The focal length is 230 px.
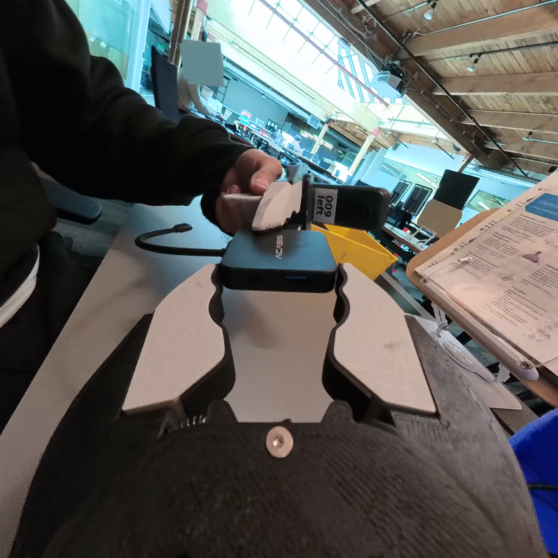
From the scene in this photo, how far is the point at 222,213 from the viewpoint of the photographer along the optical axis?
0.249 meters

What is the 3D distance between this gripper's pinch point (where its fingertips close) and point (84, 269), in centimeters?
30.6

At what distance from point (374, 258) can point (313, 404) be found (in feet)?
1.226

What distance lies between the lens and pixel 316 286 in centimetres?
11.8

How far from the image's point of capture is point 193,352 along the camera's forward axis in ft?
0.244

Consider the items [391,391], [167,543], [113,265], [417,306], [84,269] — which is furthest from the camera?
[417,306]

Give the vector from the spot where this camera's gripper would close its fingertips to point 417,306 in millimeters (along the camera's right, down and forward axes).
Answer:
(396, 88, 526)

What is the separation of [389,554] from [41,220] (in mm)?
349

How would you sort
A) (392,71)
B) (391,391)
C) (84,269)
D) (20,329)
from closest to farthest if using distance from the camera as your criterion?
(391,391) < (20,329) < (84,269) < (392,71)

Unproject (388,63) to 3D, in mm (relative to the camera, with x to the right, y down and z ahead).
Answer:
(2115, -4154, 4512)

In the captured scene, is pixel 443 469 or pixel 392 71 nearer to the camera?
pixel 443 469

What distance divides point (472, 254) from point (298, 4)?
20.700ft

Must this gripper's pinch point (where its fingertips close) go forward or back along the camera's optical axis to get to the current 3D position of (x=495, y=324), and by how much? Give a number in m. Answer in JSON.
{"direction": "forward", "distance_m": 0.228}

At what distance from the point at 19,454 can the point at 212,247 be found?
1.052 feet

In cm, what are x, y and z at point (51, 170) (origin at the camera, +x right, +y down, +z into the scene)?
(-29.1, -13.8, 29.9)

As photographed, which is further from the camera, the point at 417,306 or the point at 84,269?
the point at 417,306

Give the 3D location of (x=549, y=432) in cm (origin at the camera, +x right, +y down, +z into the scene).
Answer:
(34.8, 19.7, 30.1)

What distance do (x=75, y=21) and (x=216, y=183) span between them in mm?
204

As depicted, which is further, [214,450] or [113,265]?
[113,265]

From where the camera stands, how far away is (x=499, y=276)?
41.3cm

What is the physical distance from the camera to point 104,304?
22.6 centimetres

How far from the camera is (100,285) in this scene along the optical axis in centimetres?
24.2

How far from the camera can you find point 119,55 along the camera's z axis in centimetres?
394.9

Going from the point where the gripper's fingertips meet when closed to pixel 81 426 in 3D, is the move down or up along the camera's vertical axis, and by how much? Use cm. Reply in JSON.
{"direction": "down", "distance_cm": 4.3}

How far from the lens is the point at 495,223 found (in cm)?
46.6

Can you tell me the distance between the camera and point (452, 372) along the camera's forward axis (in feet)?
0.225

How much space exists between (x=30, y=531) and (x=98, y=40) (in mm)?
5864
